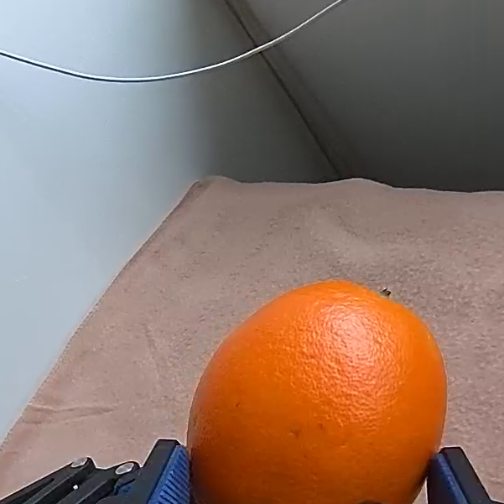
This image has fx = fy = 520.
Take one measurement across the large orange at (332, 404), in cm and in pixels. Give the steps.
Physical size ≈ 6.3 cm
Edge pixels: (189, 451), (444, 369)
Size in pixels = √((444 − 189)² + (451 − 369)²) = 268 px
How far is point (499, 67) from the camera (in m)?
0.326
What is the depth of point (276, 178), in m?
0.511
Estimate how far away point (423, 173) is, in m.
0.480
